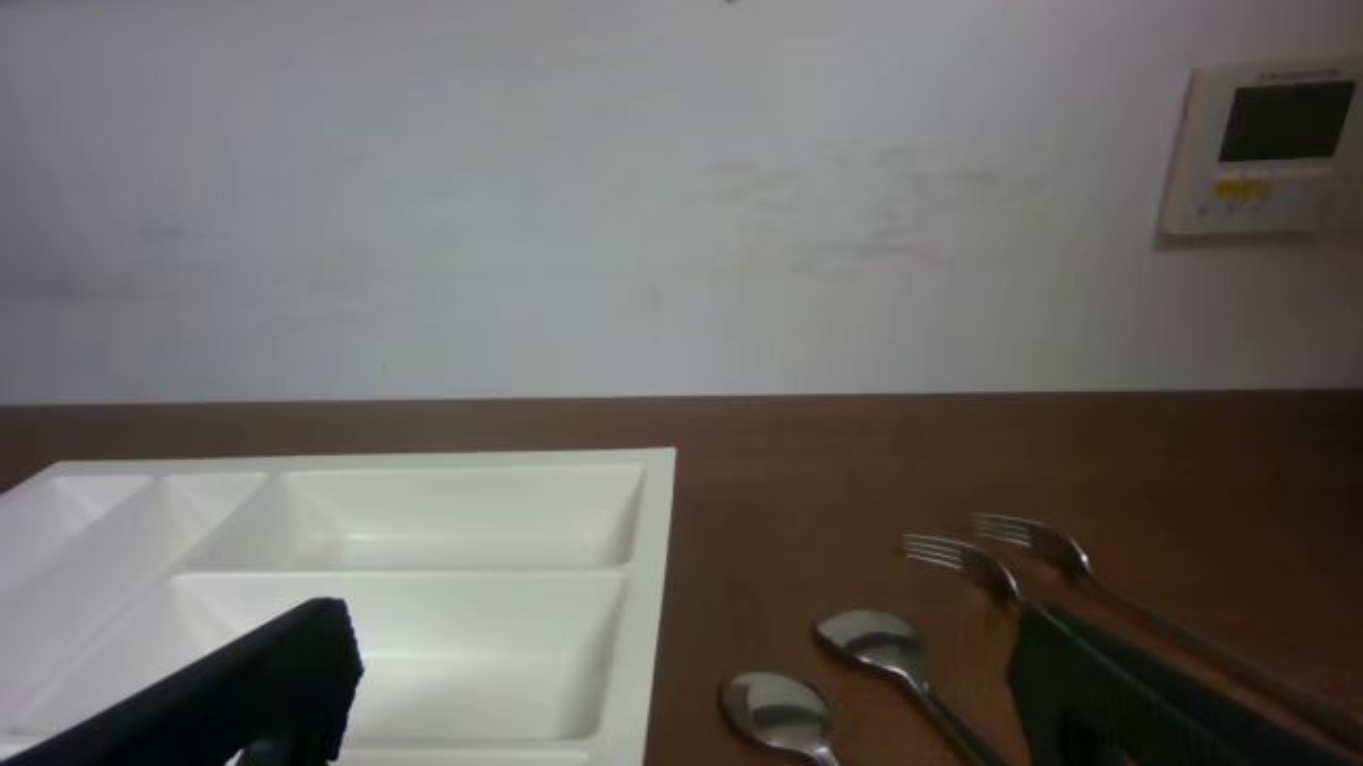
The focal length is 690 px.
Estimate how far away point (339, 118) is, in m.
0.576
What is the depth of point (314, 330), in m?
0.652
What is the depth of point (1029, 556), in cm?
40.8
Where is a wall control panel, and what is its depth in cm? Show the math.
Position in the image: (1272, 145)
Edges: (1261, 64), (1261, 230)
Span in the image = 230 - 64 = 166 px
True span: about 12.3 cm
Depth = focal length * true span / span in the image = 690 * 12.3 / 166 = 51.1 cm
